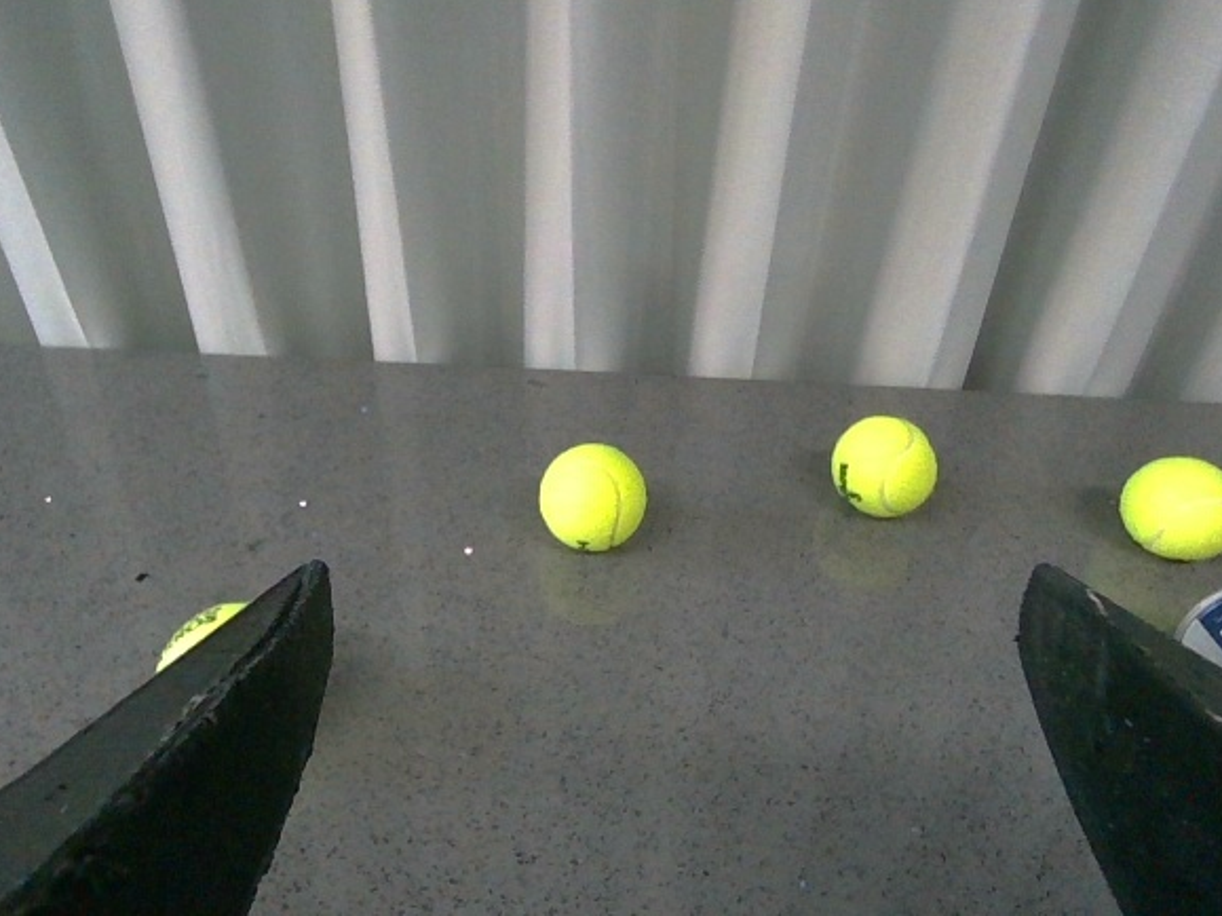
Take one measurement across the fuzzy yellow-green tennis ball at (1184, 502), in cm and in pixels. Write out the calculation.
Physical size ≈ 6.7 cm
Edge pixels: (1184, 456), (1184, 560)
Size in the image = 560 − 456 = 104 px
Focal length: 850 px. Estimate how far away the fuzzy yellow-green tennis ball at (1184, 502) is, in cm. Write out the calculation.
Depth = focal length × physical size / size in the image = 850 × 6.7 / 104 = 54.8 cm
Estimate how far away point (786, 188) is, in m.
0.653
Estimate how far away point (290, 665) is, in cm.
8.7
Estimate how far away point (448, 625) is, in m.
0.475
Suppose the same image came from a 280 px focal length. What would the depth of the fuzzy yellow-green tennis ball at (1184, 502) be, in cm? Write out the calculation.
Depth = focal length × physical size / size in the image = 280 × 6.7 / 104 = 18.0 cm
